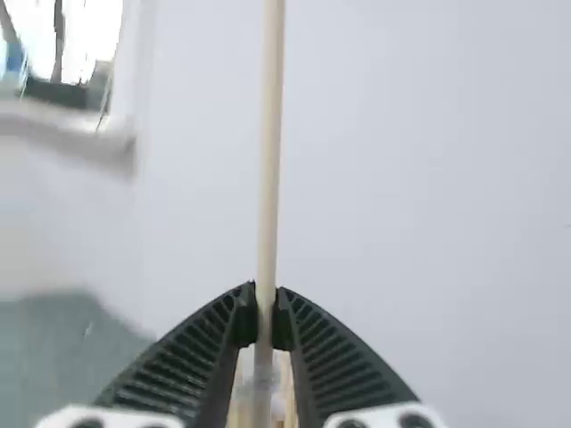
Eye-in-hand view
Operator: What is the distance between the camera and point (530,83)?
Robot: Approximately 326 mm
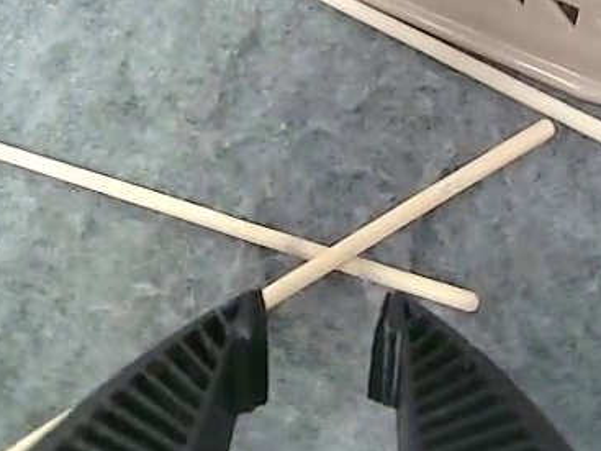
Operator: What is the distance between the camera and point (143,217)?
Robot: Approximately 239 mm
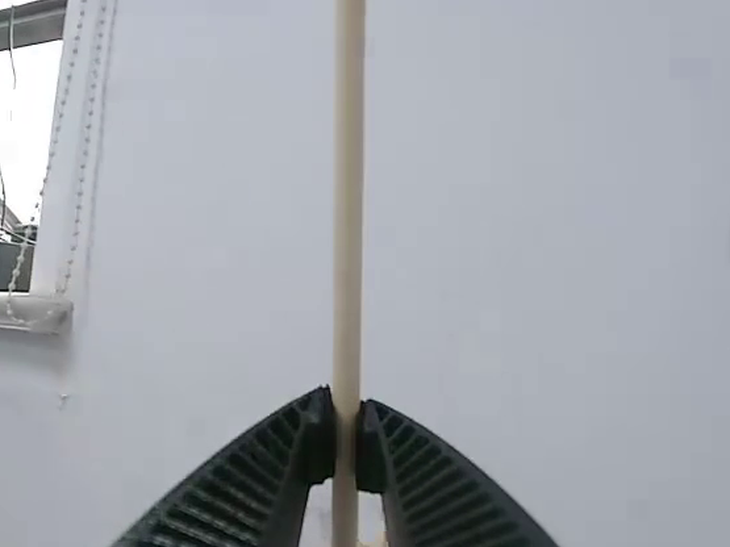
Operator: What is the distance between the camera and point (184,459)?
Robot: Approximately 467 mm
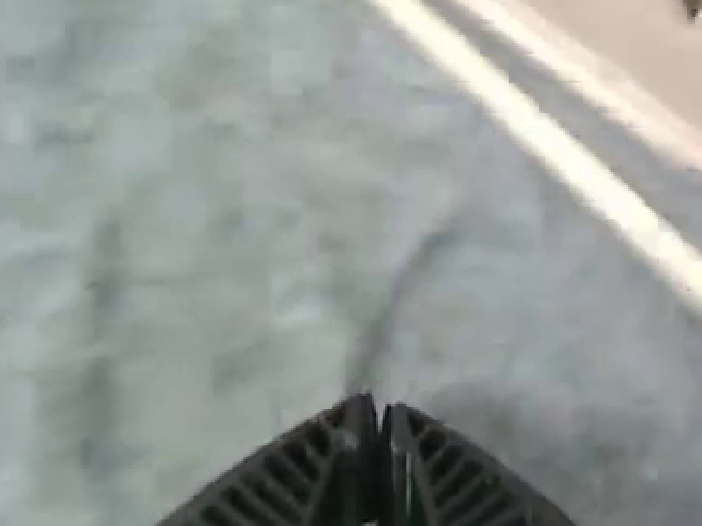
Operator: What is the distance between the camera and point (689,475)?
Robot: Approximately 142 mm
